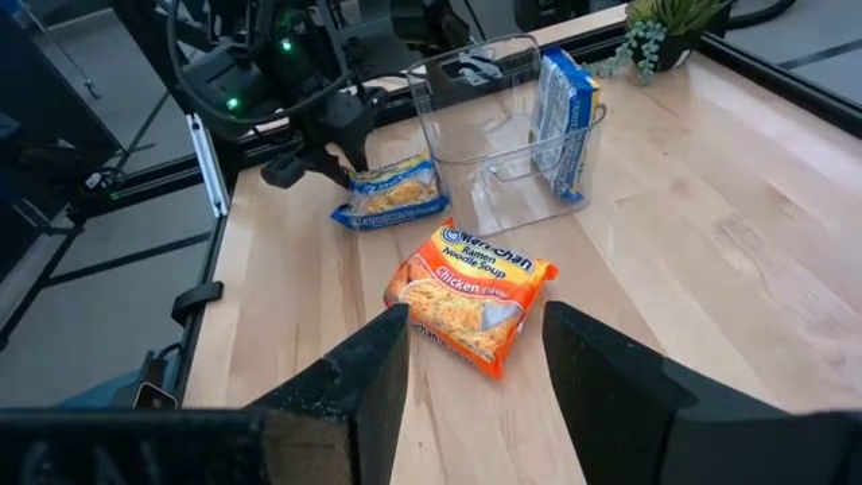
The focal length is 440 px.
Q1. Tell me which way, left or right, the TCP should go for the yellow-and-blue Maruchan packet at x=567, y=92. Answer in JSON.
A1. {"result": "right"}

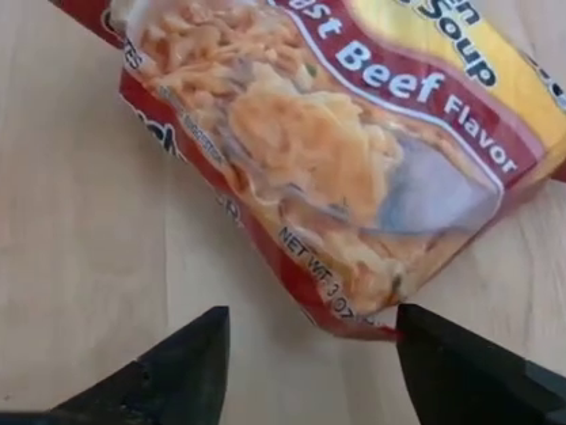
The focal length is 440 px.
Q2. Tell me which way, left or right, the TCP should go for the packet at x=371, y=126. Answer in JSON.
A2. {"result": "right"}

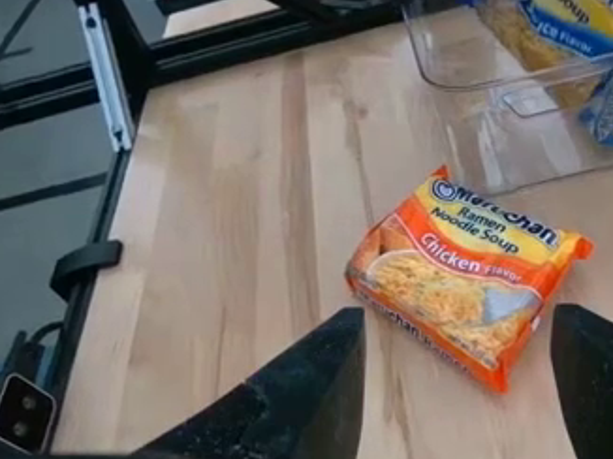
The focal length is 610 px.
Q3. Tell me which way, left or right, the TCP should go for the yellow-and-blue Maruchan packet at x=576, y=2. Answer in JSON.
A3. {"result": "right"}

